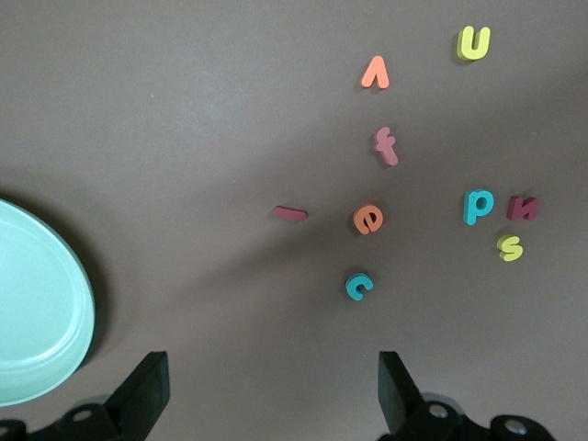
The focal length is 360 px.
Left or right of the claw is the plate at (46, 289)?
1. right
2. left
2

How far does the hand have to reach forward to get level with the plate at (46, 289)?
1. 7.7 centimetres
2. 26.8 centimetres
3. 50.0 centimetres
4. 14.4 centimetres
4

